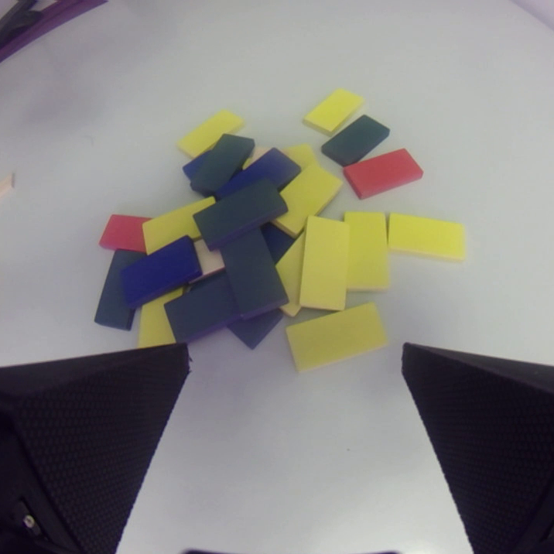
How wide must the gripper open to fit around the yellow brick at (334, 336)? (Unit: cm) 2.1
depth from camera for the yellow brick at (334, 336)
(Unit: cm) 15.3
